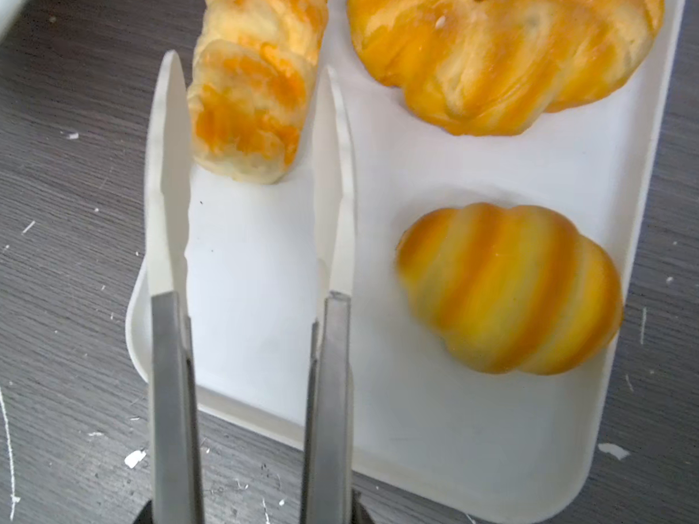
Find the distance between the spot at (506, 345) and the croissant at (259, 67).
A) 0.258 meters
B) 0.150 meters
B)

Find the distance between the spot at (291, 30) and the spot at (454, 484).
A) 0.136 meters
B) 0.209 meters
B)

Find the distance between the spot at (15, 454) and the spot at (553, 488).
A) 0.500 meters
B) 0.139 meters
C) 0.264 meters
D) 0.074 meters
C)

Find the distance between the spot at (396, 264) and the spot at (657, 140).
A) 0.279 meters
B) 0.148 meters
B)

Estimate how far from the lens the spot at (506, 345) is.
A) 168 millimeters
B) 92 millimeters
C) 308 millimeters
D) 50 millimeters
A)

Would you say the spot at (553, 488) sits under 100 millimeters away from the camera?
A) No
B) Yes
A)

